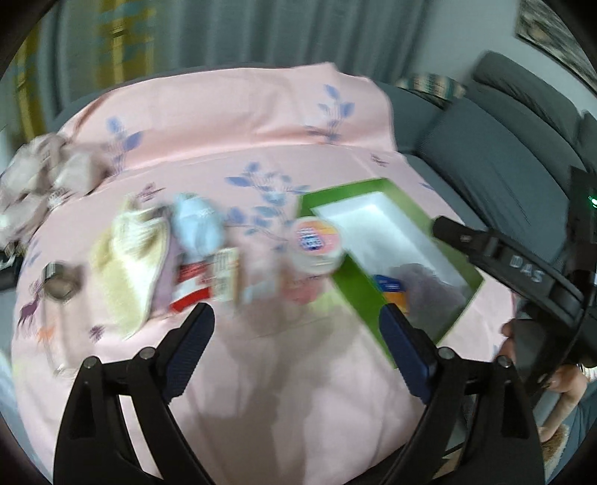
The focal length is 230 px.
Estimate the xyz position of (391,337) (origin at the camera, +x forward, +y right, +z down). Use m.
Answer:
(0.095, 0.043, 0.044)

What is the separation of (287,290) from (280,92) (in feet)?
1.701

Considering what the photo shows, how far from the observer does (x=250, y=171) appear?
46.9 centimetres

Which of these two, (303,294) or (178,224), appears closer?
(178,224)

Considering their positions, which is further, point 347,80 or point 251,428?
point 347,80

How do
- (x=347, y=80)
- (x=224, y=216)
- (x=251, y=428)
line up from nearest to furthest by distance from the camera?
(x=251, y=428) → (x=224, y=216) → (x=347, y=80)

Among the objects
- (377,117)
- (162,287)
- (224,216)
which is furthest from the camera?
(377,117)

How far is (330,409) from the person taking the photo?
210 mm

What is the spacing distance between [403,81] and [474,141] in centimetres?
48.5

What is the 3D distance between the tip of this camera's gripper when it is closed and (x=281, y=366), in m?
0.155

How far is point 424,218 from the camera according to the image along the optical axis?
365 millimetres

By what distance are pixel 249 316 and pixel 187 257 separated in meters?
0.108

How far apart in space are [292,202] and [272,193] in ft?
0.146

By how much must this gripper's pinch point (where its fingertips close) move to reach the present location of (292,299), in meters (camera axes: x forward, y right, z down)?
(0.168, -0.008, 0.039)

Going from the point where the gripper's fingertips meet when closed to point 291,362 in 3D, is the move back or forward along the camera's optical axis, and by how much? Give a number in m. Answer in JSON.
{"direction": "forward", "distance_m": 0.114}

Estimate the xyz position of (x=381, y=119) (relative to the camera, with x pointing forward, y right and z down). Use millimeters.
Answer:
(644, 275, -416)

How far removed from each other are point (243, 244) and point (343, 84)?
56.1cm

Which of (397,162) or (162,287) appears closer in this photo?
(162,287)

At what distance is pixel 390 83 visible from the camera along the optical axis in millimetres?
1061

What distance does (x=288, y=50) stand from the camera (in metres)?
0.744

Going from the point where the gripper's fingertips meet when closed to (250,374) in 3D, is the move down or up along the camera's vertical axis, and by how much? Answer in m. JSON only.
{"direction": "down", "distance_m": 0.114}

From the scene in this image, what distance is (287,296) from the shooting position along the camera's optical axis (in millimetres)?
302

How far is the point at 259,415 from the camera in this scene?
19.7 centimetres

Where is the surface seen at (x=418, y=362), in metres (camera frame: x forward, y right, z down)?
(0.068, 0.044, 0.043)

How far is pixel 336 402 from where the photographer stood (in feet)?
0.710

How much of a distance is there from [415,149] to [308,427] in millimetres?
963

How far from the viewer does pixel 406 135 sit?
0.738 meters
